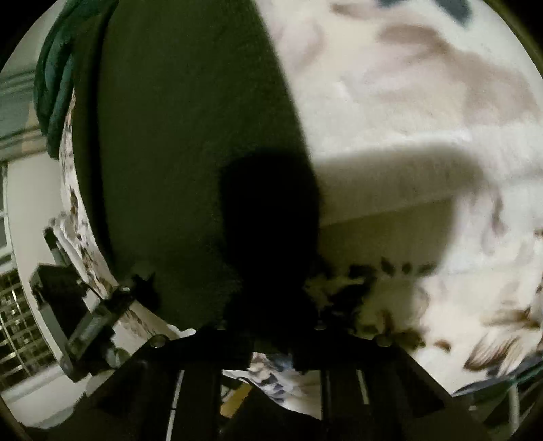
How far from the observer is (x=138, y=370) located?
4.8 cm

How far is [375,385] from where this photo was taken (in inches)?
1.82

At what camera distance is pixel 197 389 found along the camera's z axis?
45 millimetres

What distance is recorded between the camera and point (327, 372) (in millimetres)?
54

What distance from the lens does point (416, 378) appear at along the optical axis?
0.04 meters

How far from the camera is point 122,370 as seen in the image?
0.151ft

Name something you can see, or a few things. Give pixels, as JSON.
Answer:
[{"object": "garment", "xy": [176, 136]}, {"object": "cream blanket", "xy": [407, 112]}, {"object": "teal folded cloth", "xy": [54, 85]}]
